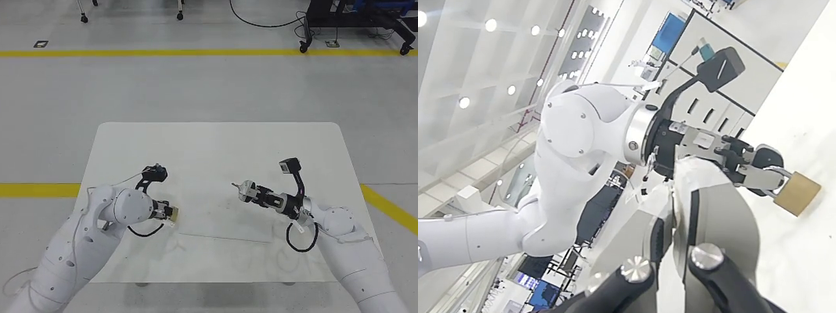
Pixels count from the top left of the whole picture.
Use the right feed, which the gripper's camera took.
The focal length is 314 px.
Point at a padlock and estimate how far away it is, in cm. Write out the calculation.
Position in the image: (799, 193)
Edges: (785, 210), (809, 178)
Size in pixels = sqrt((809 - 785)^2 + (210 - 178)^2) = 40 px
Physical size: about 4.4 cm
Depth = focal length * physical size / size in pixels = 314 * 4.4 / 40 = 34.5 cm
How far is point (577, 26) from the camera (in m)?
5.530
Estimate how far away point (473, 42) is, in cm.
394.3
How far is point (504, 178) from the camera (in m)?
5.688
